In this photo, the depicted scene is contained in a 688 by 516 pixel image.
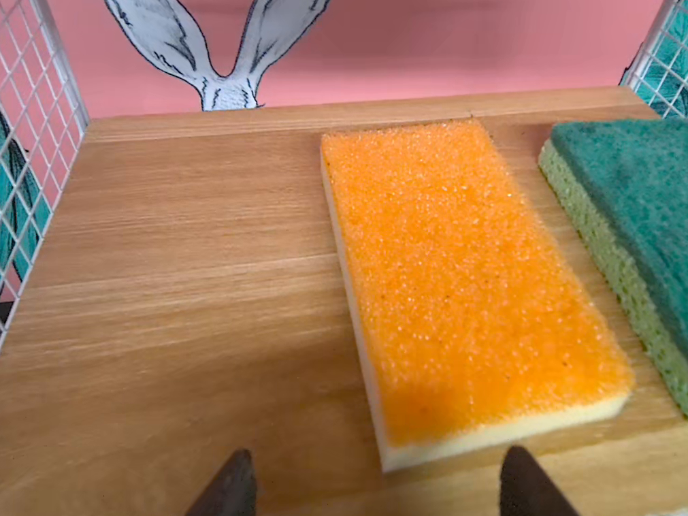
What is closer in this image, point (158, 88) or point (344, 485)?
point (344, 485)

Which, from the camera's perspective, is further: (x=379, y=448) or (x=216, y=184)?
(x=216, y=184)

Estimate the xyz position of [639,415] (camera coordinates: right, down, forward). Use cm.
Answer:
(8.8, 4.3, 13.5)

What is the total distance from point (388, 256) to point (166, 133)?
13.2cm

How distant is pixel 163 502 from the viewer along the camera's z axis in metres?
0.124

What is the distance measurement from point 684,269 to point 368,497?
117mm

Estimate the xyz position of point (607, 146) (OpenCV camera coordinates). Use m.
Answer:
(0.109, -0.043, 0.180)

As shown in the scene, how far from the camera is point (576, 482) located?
4.94 inches

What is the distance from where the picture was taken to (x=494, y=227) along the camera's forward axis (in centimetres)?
15.3

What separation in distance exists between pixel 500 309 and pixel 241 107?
0.295m

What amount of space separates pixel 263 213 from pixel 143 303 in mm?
53

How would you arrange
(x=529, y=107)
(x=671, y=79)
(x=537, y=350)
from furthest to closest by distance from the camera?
(x=671, y=79) > (x=529, y=107) > (x=537, y=350)

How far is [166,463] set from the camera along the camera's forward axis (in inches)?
5.10

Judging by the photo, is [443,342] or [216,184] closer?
[443,342]

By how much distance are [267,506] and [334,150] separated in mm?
112

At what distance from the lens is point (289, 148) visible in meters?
0.211

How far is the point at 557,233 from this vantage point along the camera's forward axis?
17.9 cm

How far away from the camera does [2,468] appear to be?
0.424ft

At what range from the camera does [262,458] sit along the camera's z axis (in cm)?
13.0

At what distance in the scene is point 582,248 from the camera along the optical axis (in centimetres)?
17.4

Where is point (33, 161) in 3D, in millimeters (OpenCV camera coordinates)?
(-245, -74, 376)

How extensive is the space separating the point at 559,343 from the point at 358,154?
9.5 cm

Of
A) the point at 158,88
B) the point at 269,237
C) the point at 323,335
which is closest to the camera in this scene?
the point at 323,335
